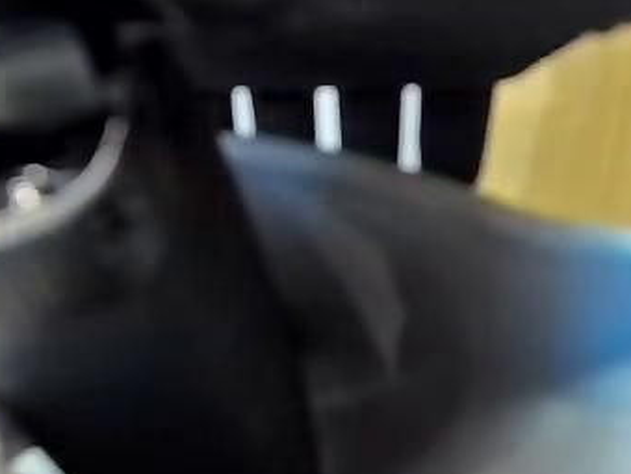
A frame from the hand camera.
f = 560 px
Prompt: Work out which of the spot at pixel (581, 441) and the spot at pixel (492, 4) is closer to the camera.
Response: the spot at pixel (492, 4)

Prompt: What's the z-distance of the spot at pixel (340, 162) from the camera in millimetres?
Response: around 94mm

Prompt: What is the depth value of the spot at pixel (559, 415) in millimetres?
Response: around 105mm

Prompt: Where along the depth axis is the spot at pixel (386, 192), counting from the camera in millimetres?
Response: around 95mm

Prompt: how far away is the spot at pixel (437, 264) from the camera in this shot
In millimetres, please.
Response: around 100mm

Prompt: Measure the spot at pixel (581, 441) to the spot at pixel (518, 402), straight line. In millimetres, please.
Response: around 13mm

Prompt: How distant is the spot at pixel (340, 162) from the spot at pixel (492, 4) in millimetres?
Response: around 45mm

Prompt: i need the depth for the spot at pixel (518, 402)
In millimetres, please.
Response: around 105mm

